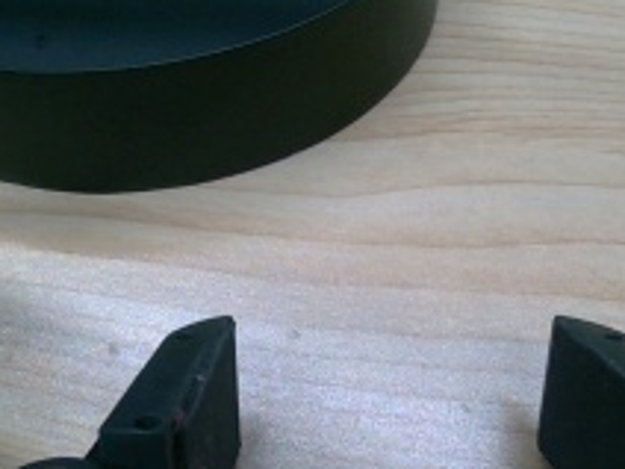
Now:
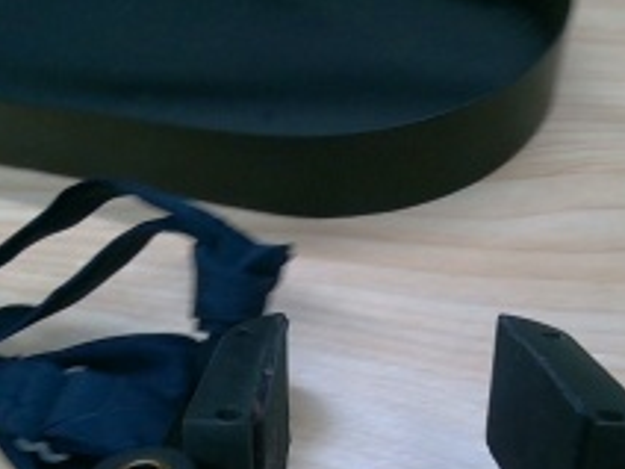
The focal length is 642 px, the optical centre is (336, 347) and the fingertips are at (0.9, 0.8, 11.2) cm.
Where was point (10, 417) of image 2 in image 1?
out of view
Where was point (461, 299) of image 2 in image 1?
[282, 316]
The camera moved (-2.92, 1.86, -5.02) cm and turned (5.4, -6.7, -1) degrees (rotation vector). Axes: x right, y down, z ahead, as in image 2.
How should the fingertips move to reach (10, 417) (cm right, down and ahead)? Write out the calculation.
In image 1: out of view, so can't triangulate
Depth by eye ≈ 14.5 cm
Right of the camera = (x - centre x) × depth / focal length = (10 - 336) × 14.5 / 642 = -7.4 cm
Down from the camera = (y - centre y) × depth / focal length = (417 - 347) × 14.5 / 642 = 1.6 cm
From the fingertips = (right, down, depth) - fingertips = (-7.4, 1.6, 14.5) - (0.9, 0.8, 11.2) = (-8.3, 0.8, 3.3) cm
Would closing now pinch that exact spot? no
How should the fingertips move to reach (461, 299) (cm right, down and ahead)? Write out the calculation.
In image 1: (282, 316)
Lens distortion: small
With the camera's turn undone = (282, 316) rotated by (-5.4, 6.7, 1) degrees = (357, 376)
Parallax in x = 357 - 461 = -104 px
Pixels from centre = 357 - 336 = 21 px
Depth = (focal length × move right - pixels from centre × move ahead) / parallax = (642 × (-2.92) - 21 × (-5.02)) / (-104) = (-1874.64 - (-105.42)) / (-104) = -1769.22 / (-104) = 17.0 cm
Right of the camera = (x - centre x) × depth / focal length = (461 - 336) × 17.0 / 642 = 3.3 cm
Down from the camera = (y - centre y) × depth / focal length = (299 - 347) × 17.0 / 642 = -1.3 cm
From the fingertips = (right, down, depth) - fingertips = (3.3, -1.3, 17.0) - (0.9, 0.8, 11.2) = (2.4, -2.1, 5.8) cm
Would closing now pinch that exact spot? no
